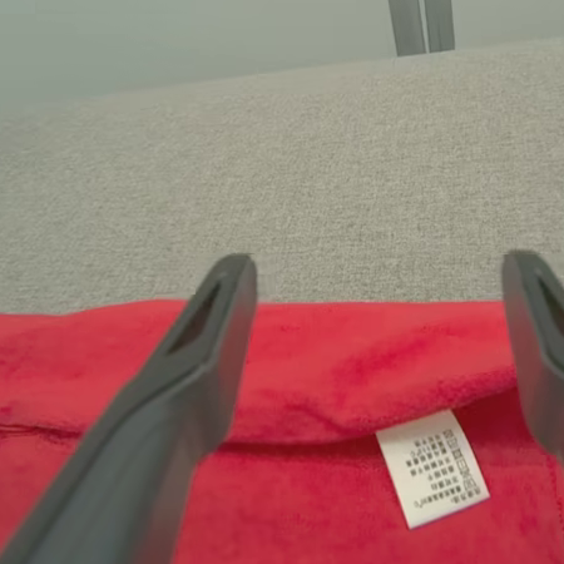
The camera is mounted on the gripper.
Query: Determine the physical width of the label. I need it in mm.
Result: 26 mm
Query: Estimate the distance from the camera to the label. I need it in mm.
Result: 188 mm
